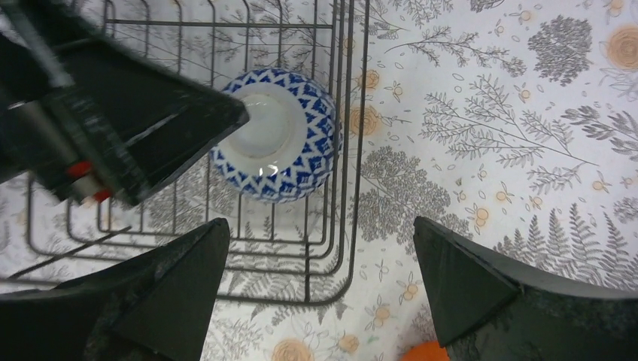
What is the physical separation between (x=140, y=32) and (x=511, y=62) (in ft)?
1.165

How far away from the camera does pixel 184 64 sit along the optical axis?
0.312 metres

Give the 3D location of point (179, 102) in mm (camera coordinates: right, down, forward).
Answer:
(-70, -40, 159)

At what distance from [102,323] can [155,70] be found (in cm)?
11.7

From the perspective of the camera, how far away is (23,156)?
5.09 inches

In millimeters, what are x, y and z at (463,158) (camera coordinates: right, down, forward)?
(132, -24, 303)

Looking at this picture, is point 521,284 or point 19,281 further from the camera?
point 19,281

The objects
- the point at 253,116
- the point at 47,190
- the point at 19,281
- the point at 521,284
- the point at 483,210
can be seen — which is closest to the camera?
the point at 521,284

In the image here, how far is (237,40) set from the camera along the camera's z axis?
1.016 ft

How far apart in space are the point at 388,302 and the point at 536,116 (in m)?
0.222

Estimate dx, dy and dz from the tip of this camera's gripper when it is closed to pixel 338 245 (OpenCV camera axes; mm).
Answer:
(17, 40, 160)

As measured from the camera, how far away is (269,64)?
309mm

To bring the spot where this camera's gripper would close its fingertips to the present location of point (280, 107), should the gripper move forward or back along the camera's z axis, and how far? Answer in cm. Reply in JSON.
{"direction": "forward", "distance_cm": 8.0}

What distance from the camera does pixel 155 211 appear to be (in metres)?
0.317

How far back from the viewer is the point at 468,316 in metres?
0.094

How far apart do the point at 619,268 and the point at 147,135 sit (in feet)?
1.309

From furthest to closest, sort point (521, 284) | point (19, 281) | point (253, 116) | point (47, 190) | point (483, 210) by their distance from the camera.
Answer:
1. point (19, 281)
2. point (483, 210)
3. point (253, 116)
4. point (47, 190)
5. point (521, 284)

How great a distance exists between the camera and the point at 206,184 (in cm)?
31.4

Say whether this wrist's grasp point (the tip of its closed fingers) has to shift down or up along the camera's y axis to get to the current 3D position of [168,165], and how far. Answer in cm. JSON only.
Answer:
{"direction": "up", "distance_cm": 2.7}

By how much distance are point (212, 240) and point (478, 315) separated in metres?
0.096

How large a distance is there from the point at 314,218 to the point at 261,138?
10.9 centimetres

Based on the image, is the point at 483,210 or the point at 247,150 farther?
the point at 483,210

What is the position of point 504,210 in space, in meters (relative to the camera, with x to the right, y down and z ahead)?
(0.170, 0.024, 0.302)

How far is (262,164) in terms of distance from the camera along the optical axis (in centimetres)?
23.6

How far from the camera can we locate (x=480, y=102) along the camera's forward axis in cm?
30.1

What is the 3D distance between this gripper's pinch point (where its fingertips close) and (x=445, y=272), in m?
0.059
